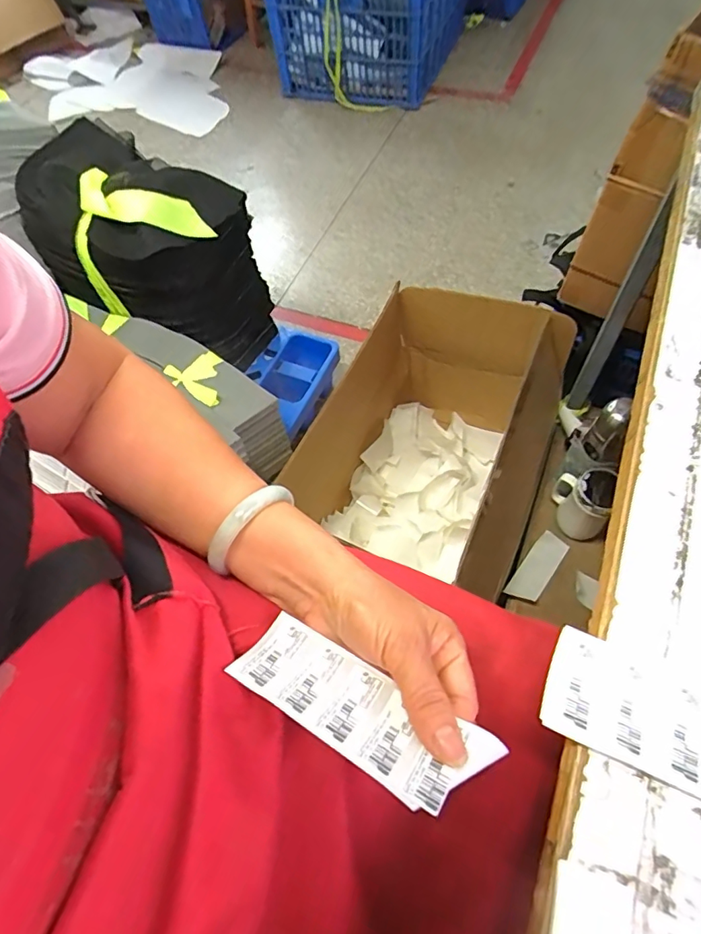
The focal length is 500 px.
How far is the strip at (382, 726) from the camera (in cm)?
26.3
